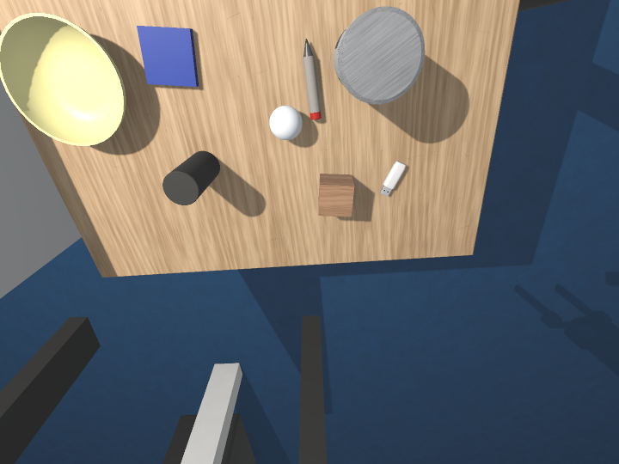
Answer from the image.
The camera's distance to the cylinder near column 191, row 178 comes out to 34.9 centimetres.
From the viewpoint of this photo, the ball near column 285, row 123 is 36.4 centimetres away.
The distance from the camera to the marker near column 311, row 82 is 36.7 centimetres.
